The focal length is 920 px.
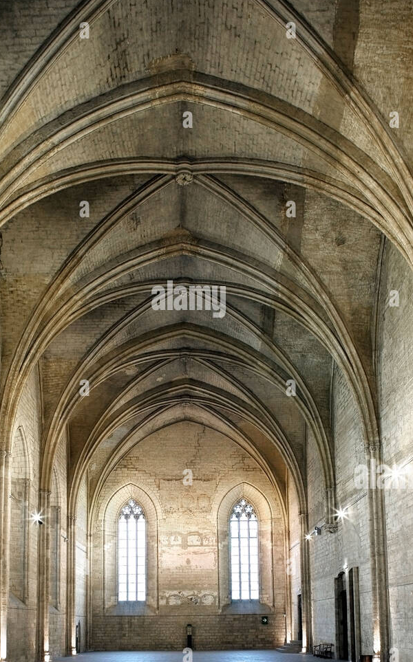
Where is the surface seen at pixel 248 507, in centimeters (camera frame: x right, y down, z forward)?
(175, 733, 3829)

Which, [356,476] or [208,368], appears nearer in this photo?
[356,476]

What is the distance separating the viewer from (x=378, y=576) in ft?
68.5

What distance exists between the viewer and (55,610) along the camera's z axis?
28.8m

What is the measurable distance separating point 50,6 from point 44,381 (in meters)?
14.4

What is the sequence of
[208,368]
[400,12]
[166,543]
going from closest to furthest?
[400,12] < [208,368] < [166,543]

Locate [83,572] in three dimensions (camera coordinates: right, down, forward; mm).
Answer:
(-4753, 9372, 35598)

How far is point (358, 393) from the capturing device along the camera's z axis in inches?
857

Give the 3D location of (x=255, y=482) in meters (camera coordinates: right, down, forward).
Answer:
(2.00, 6.29, 38.17)

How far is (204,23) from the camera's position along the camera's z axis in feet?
50.6

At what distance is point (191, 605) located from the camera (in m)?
37.1

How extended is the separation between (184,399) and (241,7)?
21939 millimetres

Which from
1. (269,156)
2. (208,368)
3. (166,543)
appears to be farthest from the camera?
(166,543)

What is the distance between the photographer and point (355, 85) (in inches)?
599

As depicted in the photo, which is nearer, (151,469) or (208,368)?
(208,368)

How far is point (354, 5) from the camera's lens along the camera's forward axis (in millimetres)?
14252

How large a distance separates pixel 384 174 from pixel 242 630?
2546 centimetres

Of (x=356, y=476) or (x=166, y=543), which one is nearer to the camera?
(x=356, y=476)

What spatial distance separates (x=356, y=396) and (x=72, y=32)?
11.2 m

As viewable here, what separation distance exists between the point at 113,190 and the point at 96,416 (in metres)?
13.7

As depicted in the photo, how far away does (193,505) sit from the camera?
3806 cm

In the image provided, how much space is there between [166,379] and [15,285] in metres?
13.2

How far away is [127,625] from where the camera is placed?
1441 inches
